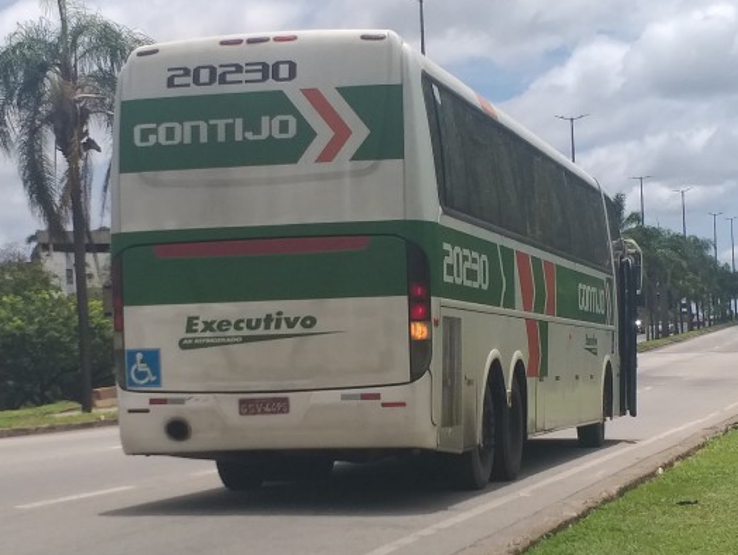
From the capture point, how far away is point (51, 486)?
16372 millimetres

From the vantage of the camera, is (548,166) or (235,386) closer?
(235,386)

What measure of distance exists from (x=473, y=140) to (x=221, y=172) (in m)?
3.03

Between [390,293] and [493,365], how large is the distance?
114 inches

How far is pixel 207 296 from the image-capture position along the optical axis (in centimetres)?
1304

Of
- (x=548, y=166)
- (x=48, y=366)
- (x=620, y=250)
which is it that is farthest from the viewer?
(x=48, y=366)

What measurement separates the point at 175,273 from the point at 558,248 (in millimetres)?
7031

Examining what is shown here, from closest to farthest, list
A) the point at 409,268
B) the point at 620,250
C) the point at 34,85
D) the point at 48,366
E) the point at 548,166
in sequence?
the point at 409,268 < the point at 548,166 < the point at 620,250 < the point at 34,85 < the point at 48,366

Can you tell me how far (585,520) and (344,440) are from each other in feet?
7.84

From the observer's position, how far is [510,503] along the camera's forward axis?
1369cm

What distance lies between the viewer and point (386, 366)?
12.8m

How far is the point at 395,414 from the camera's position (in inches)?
501

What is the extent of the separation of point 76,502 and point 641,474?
208 inches

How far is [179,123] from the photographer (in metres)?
13.2

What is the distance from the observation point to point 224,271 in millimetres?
13057

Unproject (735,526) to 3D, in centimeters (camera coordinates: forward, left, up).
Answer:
(1061, -250, -169)

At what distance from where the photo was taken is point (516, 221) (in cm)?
1653

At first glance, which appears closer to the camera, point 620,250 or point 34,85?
point 620,250

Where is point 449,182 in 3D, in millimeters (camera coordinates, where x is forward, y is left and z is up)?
(13817, -722, 848)

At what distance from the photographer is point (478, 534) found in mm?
11386

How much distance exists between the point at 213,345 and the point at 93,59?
78.9 feet

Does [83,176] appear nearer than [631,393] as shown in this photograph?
No

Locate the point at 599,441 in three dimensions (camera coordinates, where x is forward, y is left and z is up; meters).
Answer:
(21.84, -3.24, -2.31)
